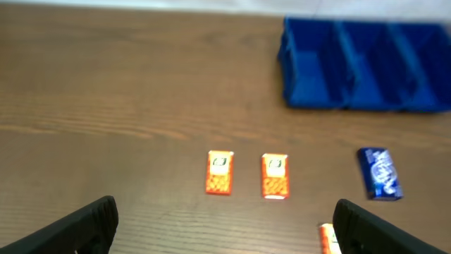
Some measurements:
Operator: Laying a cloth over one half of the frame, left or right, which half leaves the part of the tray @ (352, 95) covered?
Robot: right
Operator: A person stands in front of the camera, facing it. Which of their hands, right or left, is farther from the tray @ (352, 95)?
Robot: right
